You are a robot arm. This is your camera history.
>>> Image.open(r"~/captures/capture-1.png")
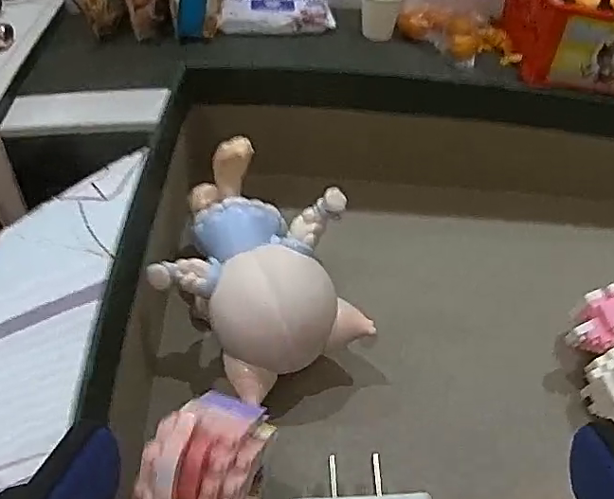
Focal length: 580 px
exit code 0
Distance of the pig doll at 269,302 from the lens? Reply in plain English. Close to 16.9 centimetres.
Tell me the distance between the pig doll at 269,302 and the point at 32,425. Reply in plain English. Close to 9.4 centimetres.
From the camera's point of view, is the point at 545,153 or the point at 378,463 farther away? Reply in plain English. That would be the point at 545,153.
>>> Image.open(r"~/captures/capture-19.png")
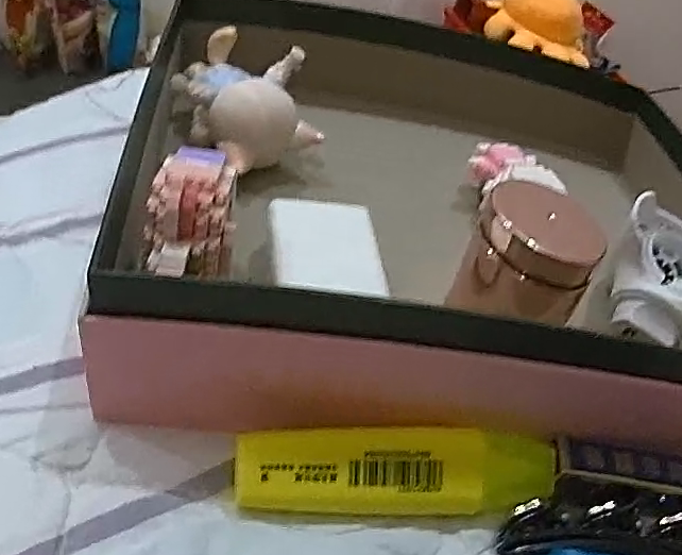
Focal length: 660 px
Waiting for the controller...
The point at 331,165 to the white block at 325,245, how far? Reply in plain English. roughly 9.5 centimetres
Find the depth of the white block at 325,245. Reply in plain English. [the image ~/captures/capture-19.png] Somewhere near 23.3 centimetres.
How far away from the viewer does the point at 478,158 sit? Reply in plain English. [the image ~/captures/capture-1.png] Looks like 23.9 centimetres.
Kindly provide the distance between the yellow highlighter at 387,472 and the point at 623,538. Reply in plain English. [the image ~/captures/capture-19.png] 8.8 centimetres or so.
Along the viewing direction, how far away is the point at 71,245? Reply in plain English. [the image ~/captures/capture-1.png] About 22.8 centimetres from the camera.
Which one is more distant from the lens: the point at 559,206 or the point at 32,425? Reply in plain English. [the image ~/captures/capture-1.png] The farther one is the point at 559,206.
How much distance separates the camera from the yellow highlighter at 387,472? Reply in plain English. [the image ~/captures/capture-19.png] Close to 18.4 centimetres.
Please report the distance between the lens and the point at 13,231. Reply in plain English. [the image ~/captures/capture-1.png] Looks like 23.8 centimetres.
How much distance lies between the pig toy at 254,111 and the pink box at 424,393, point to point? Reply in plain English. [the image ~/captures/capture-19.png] About 14.8 centimetres apart.
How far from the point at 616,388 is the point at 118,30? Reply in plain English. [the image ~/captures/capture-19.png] About 100.1 centimetres.
